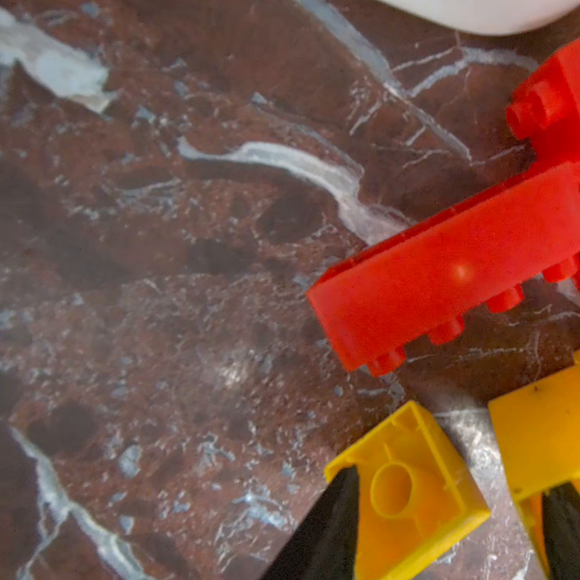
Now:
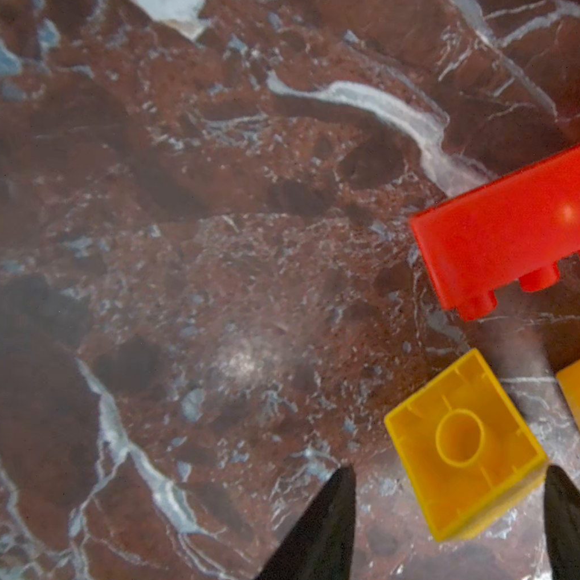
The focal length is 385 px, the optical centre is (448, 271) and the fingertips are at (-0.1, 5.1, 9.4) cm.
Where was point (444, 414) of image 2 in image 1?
[378, 466]
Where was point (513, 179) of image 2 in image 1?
[406, 243]
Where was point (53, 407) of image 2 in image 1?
out of view
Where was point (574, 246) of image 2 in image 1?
[474, 301]
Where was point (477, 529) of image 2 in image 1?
[412, 573]
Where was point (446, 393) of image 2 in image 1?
[381, 444]
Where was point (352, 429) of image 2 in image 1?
[291, 472]
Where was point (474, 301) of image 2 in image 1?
[380, 359]
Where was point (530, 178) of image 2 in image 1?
[423, 241]
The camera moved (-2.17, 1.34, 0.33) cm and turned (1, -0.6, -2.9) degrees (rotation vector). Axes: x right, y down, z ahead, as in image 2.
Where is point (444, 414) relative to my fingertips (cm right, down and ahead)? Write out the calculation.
Match in image 1: (378, 466)
Lens distortion: small
Without the rotation = (378, 466) rotated by (-1, 0.6, 2.9) degrees = (372, 470)
Disparity in x = 372 − 444 = -72 px
Pixels from centre = 372 − 448 = -76 px
Depth = (focal length × move right − pixels from centre × move ahead) ÷ disparity = (385 × (-2.17) − (-76) × 0.33) ÷ (-72) = (-835.45 − (-25.08)) ÷ (-72) = -810.37 ÷ (-72) = 11.3 cm
Right of the camera ≈ -0.1 cm
Down from the camera ≈ 3.9 cm
From the fingertips = (right, down, depth) − fingertips = (-0.1, 3.9, 11.3) − (-0.1, 5.1, 9.4) = (0.0, -1.2, 1.9) cm
If I closed now, would that point be between the fingertips? no
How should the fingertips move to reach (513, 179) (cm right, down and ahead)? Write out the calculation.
Match in image 1: (406, 243)
Lens distortion: small
Without the rotation = (406, 243) rotated by (-1, 0.6, 2.9) degrees = (411, 248)
Disparity in x = 411 − 513 = -102 px
Pixels from centre = 411 − 448 = -37 px
Depth = (focal length × move right − pixels from centre × move ahead) ÷ disparity = (385 × (-2.17) − (-37) × 0.33) ÷ (-102) = (-835.45 − (-12.21)) ÷ (-102) = -823.24 ÷ (-102) = 8.1 cm
Right of the camera = (x − centre x) × depth ÷ focal length = (513 − 448) × 8.1 ÷ 385 = 1.4 cm
Down from the camera = (y − centre y) × depth ÷ focal length = (179 − 271) × 8.1 ÷ 385 = -1.9 cm
From the fingertips = (right, down, depth) − fingertips = (1.4, -1.9, 8.1) − (-0.1, 5.1, 9.4) = (1.5, -7.0, -1.3) cm
If I closed now, would that point be between the fingertips? no
